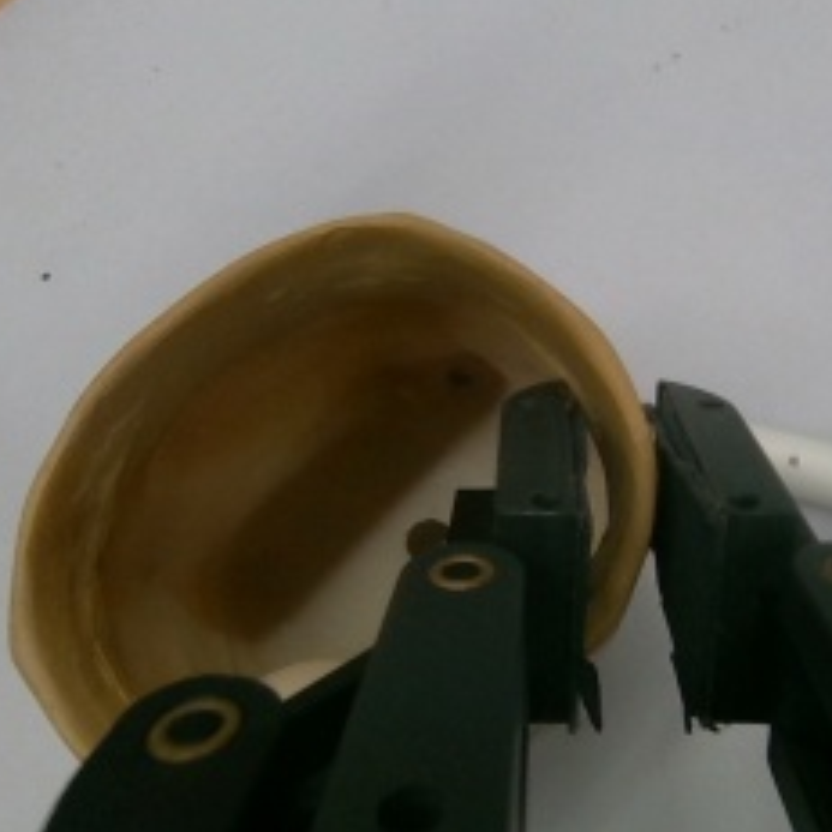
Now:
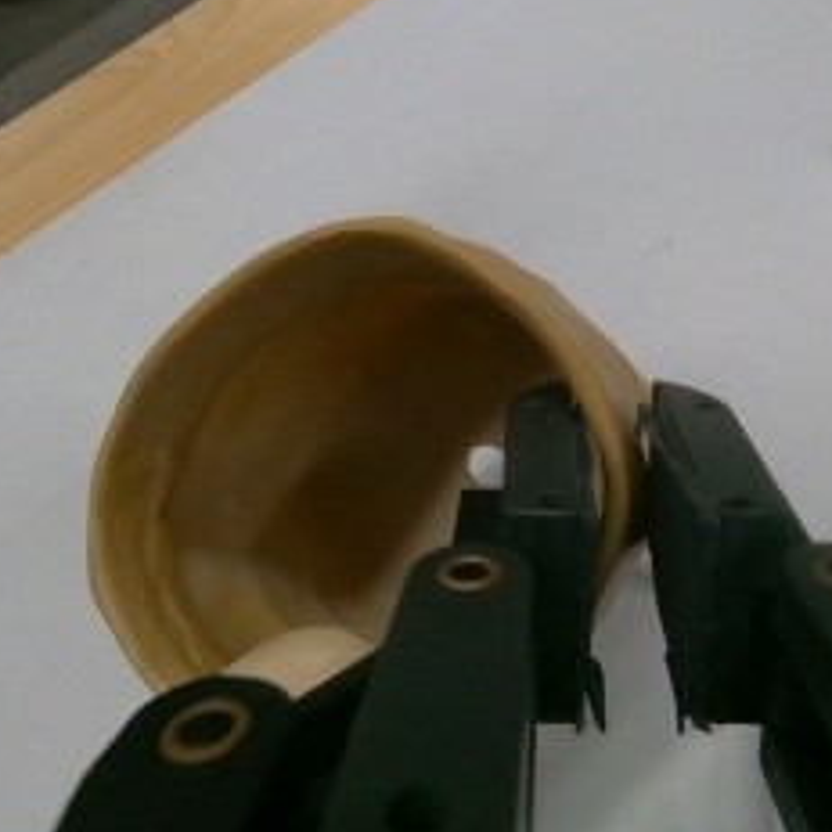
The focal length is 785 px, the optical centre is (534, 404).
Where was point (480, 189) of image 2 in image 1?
[436, 6]
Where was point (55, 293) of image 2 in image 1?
out of view
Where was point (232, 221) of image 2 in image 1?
[130, 67]
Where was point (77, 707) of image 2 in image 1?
out of view
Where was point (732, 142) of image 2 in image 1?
out of view
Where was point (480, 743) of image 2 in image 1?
on the gripper
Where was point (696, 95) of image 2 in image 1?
out of view
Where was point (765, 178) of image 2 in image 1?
out of view
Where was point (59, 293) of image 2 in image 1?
out of view
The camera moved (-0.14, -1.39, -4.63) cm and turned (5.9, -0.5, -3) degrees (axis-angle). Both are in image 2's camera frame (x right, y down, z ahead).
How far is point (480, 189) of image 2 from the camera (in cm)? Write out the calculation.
In image 1: (436, 6)
Lens distortion: small
With the camera's turn undone = (436, 6) rotated by (-5.9, 0.5, 3) degrees = (465, 99)
Parallax in y = 99 - 189 = -90 px
Pixels from centre = 99 - 404 = -305 px
Depth = (focal length * move down - pixels from centre * move ahead) / parallax = (785 * (-1.39) - (-305) * (-4.63)) / (-90) = (-1091.15 - 1412.15) / (-90) = -2503.3 / (-90) = 27.8 cm
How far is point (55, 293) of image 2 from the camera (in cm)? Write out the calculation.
In image 1: out of view, so can't triangulate
Depth by eye: about 28.0 cm
